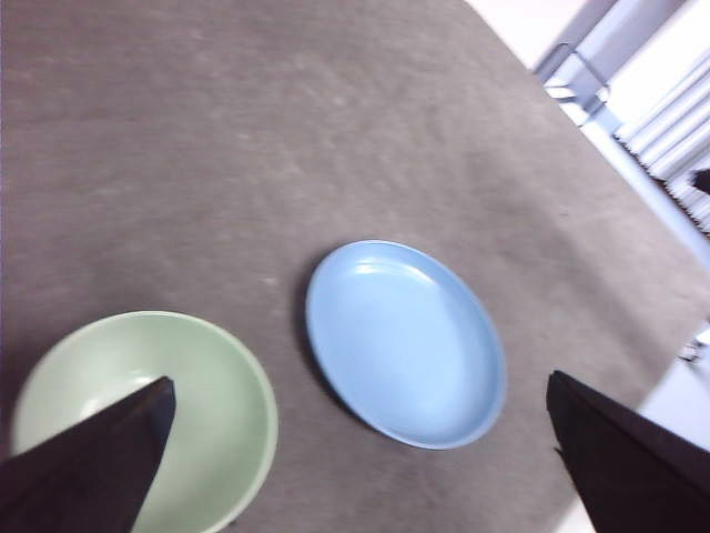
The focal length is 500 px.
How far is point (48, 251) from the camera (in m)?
0.364
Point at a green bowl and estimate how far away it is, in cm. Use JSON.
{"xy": [220, 446], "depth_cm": 33.3}
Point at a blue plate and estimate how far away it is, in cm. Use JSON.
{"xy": [405, 343], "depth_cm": 46.9}
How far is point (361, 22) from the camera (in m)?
0.788
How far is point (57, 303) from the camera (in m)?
0.348
